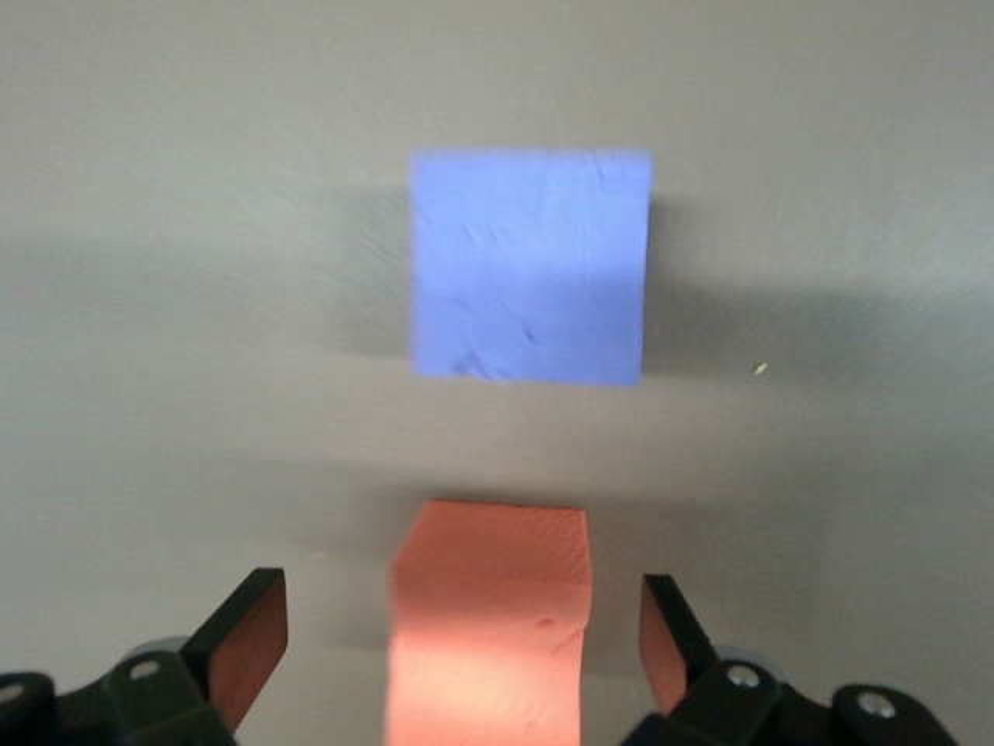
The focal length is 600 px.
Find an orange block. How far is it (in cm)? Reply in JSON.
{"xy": [490, 623], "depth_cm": 18.1}
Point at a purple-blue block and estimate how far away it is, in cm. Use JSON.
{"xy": [528, 264], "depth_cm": 16.1}
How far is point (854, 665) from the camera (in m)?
0.231
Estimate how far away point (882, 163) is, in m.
0.201
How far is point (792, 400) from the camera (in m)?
0.216
